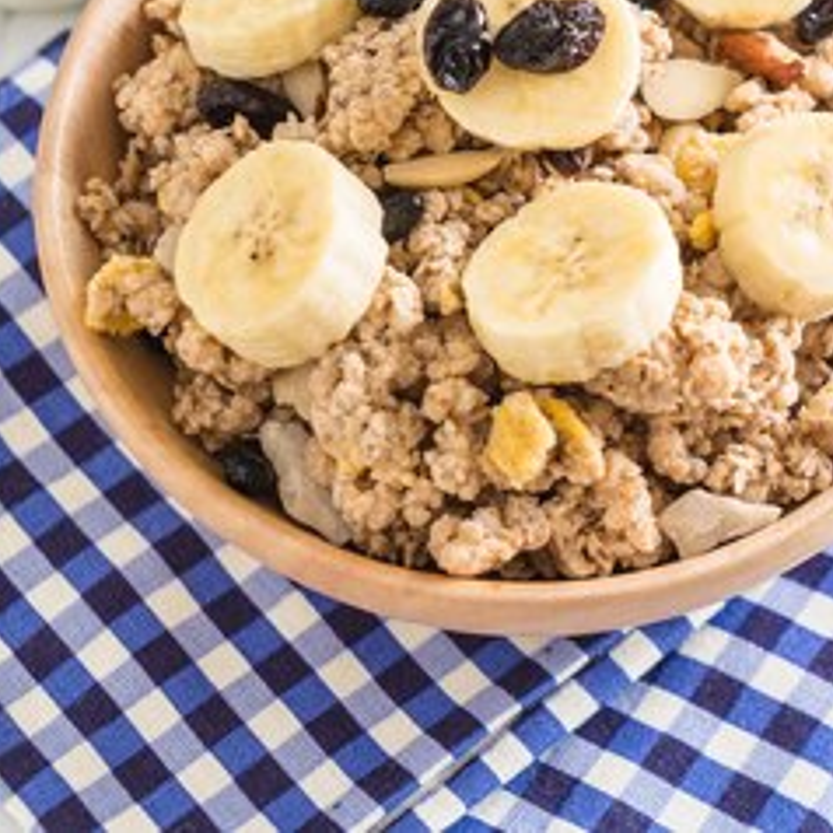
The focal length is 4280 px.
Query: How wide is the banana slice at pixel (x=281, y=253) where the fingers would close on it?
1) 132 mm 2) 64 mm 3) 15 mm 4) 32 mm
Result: 4
